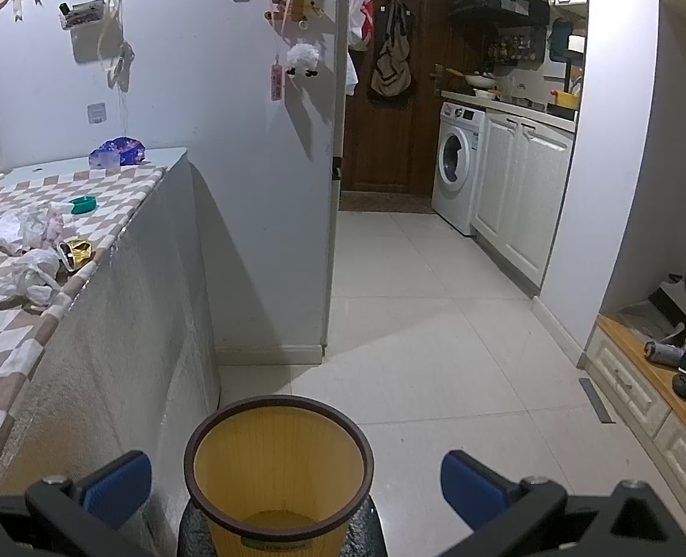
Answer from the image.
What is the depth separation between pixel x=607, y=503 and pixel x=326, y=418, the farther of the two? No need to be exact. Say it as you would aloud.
Two feet.
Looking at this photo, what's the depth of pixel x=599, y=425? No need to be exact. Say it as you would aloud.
Four feet.
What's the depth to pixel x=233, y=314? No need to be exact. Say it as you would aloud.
Five feet.
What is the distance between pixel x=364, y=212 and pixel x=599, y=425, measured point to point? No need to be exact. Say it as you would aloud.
Seven feet.
